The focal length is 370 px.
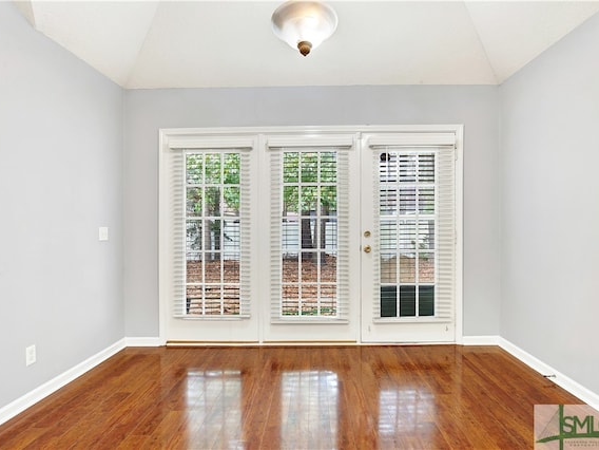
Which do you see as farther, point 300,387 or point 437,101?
point 437,101

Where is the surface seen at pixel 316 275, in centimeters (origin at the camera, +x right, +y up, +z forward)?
(16, -47, 347)

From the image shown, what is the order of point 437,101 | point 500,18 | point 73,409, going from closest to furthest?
point 73,409
point 500,18
point 437,101

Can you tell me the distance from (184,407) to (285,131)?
2.35m

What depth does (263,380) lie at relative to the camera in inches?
106

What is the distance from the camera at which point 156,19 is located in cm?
299

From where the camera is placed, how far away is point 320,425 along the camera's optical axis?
2.08 m

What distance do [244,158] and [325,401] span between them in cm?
217

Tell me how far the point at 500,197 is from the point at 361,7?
2029 mm

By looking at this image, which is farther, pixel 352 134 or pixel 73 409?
pixel 352 134

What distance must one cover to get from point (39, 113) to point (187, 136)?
1.23 meters

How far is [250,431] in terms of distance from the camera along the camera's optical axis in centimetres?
203

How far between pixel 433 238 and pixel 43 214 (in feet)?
10.2

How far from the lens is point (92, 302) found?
302 cm

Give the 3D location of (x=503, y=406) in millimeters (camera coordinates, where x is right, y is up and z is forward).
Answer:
(1253, -1110, 2275)

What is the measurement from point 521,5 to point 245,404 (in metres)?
3.21

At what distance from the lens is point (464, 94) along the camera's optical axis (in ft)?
11.2

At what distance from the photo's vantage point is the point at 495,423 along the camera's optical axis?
82.0 inches

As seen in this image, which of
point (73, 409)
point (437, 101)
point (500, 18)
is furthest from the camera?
point (437, 101)

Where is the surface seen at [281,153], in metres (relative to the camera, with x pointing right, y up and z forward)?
(-0.17, 0.66, 3.47)

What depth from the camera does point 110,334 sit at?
3272 millimetres

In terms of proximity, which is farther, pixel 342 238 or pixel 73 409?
pixel 342 238

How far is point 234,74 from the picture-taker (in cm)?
335
